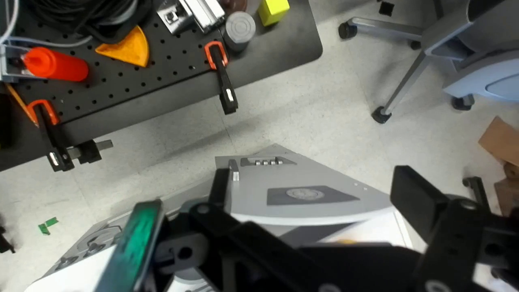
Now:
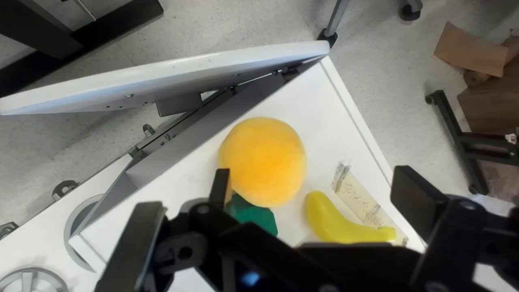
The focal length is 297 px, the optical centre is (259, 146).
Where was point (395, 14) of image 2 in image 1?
[448, 102]
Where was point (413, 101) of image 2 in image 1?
[450, 181]
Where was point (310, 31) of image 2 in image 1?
[368, 105]
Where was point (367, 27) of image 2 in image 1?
[420, 110]
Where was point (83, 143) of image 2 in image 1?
[164, 164]
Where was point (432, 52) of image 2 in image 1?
[477, 140]
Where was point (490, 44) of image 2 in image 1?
out of view
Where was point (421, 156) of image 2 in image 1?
hidden
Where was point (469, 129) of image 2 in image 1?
[501, 217]
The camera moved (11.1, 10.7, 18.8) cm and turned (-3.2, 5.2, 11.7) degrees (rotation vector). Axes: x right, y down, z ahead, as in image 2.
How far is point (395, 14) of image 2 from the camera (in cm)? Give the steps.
In image 1: (448, 102)
Lens distortion: small
With the camera's turn undone = (448, 102) rotated by (3.2, -5.2, -11.7) degrees = (401, 54)
Shift in y = 54 - 14 = 40 px
Pixels from centre = 54 - 146 = -92 px
Depth = (focal length * move down - pixels from centre * move ahead) / shift = (297 * 10.7 - (-92) * 18.8) / 40 = (3177.9 - (-1729.6)) / 40 = 4907.5 / 40 = 122.7 cm
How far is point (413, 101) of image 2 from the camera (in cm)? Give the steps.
In image 1: (450, 181)
Lens distortion: small
With the camera's turn undone = (450, 181) rotated by (3.2, -5.2, -11.7) degrees = (415, 128)
Shift in y = 128 - 101 = 27 px
Pixels from centre = 128 - 146 = -18 px
Depth = (focal length * move down - pixels from centre * move ahead) / shift = (297 * 10.7 - (-18) * 18.8) / 27 = (3177.9 - (-338.4)) / 27 = 3516.3 / 27 = 130.2 cm
